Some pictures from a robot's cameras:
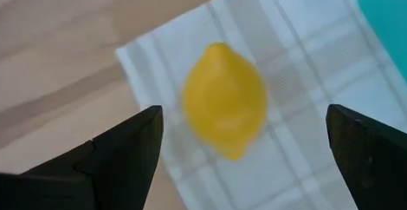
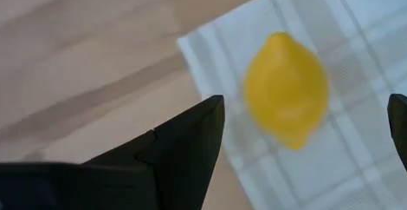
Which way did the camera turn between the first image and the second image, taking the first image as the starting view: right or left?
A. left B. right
A. left
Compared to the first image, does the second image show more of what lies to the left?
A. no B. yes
B. yes
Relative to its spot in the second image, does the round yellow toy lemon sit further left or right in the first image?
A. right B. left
B. left
